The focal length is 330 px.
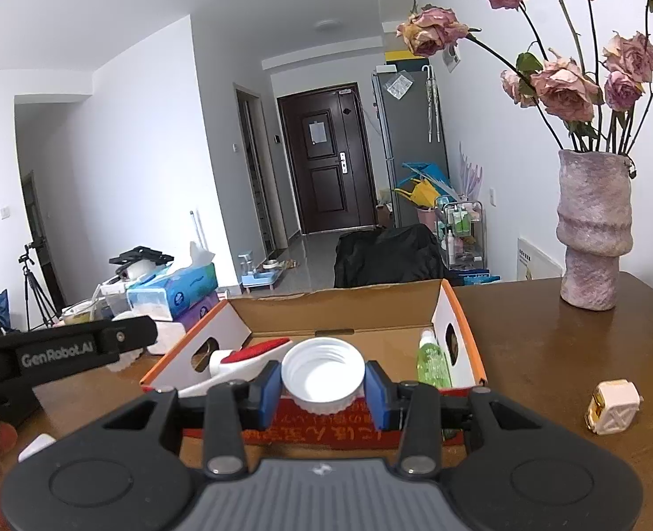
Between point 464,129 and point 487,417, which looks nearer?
point 487,417

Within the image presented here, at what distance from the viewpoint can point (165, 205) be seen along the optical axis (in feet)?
9.009

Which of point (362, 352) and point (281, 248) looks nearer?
point (362, 352)

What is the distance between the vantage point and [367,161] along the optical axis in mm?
4501

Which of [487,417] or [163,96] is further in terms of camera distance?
[163,96]

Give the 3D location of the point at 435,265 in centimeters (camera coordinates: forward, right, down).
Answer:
(144.6, 49.7, -0.4)

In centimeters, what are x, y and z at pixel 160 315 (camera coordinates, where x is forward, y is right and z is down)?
(46.1, -25.8, 7.4)

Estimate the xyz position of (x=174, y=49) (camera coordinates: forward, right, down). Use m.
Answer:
(2.271, -1.353, -1.989)

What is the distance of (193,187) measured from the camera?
8.753 ft

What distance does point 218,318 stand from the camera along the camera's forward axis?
0.453 metres

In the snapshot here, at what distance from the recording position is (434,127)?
8.731 ft

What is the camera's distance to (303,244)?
14.294ft

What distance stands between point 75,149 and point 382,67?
3.288 metres

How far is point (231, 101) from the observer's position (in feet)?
9.963

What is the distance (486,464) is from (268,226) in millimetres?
3972

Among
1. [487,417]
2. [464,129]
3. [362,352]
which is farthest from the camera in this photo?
[464,129]

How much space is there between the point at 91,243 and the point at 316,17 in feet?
11.563

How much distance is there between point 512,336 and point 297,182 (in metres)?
4.600

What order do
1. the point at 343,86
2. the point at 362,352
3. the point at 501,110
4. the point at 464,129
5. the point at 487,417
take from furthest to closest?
the point at 343,86 > the point at 464,129 > the point at 501,110 > the point at 362,352 > the point at 487,417

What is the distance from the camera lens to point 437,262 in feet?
4.780

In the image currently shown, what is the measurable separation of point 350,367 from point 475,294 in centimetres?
46.1

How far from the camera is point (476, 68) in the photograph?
4.646ft

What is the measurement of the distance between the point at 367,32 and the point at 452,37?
166.32 inches
